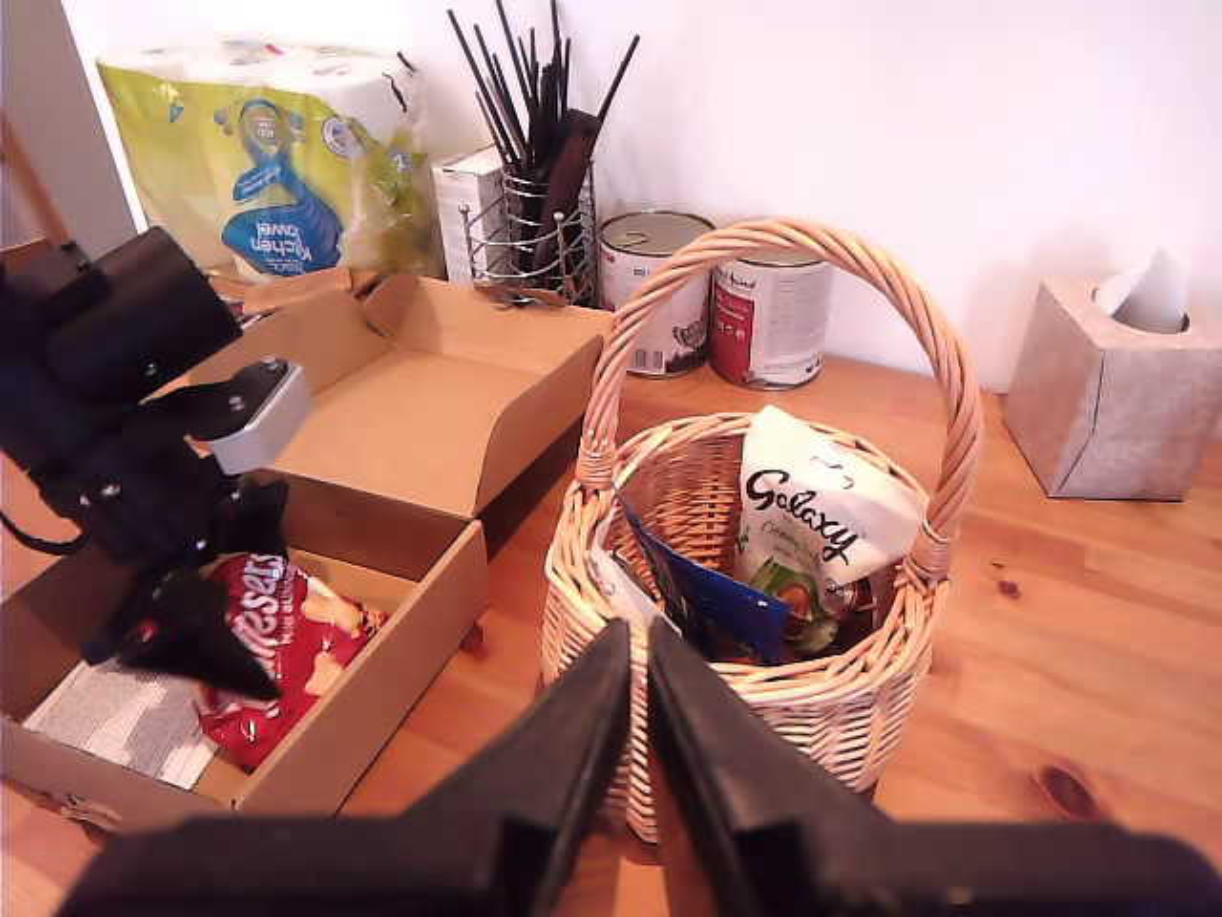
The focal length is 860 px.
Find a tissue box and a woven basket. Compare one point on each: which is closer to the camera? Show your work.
Tissue box: at (1110, 383), depth ≈ 58.8 cm
Woven basket: at (766, 631), depth ≈ 33.6 cm
Compare the depths: 33.6 < 58.8
Answer: woven basket
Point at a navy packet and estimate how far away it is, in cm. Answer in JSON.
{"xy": [699, 593], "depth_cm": 35.7}
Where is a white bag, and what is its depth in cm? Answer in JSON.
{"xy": [814, 516], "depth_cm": 43.8}
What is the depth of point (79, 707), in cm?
47.1
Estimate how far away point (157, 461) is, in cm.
37.1
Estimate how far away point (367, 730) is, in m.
0.439
